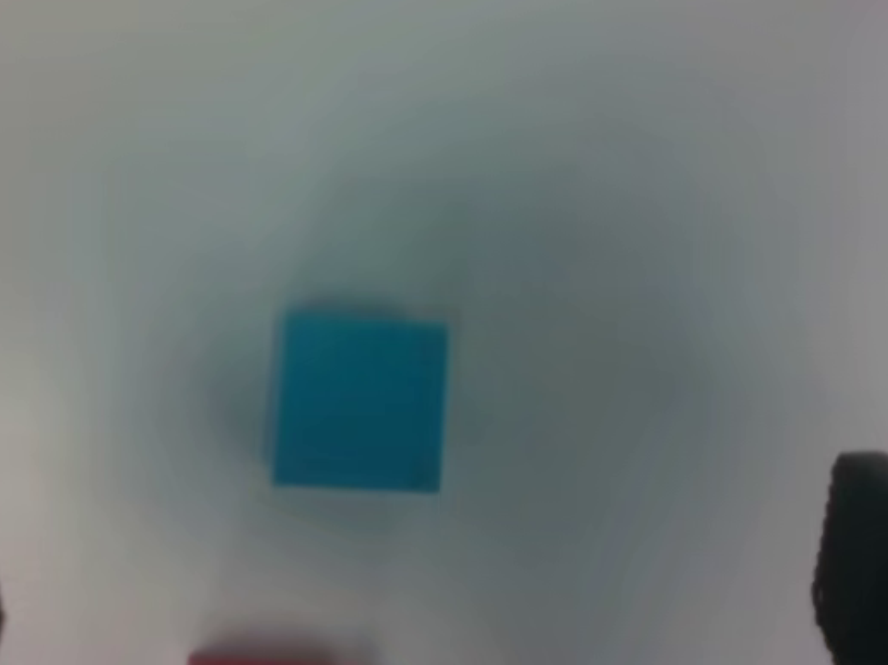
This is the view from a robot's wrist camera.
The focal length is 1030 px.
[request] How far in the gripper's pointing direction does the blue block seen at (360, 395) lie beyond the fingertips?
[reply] Around 10.7 centimeters to go.
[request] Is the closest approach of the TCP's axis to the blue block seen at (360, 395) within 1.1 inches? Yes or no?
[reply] no
